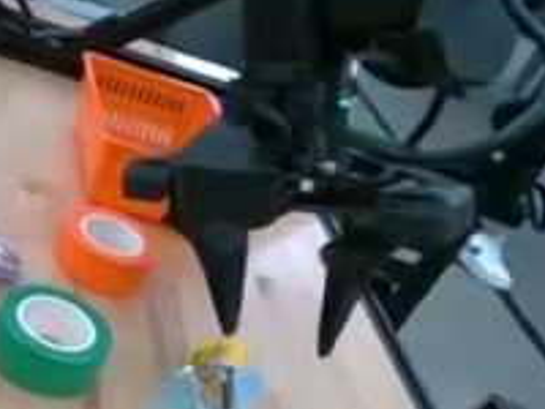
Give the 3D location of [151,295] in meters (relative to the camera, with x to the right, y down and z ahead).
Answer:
(-0.076, 0.057, 0.548)

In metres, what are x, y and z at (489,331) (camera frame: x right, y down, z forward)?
(0.654, 0.402, 2.922)

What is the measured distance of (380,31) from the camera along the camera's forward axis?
0.41 meters

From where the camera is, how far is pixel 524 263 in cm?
355.6

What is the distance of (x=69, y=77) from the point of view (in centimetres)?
78.1

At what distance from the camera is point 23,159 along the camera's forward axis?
61.8 cm

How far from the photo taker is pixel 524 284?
336.7cm

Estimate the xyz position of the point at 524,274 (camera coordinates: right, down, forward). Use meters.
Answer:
(0.891, 0.265, 3.472)

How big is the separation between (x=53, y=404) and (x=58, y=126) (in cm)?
32.0

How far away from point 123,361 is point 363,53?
0.20 m

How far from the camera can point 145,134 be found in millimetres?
732

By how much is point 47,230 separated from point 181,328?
0.357ft

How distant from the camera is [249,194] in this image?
0.41 m

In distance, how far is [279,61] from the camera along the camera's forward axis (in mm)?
444

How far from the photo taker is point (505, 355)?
2.82 metres

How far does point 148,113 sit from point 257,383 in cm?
32.2
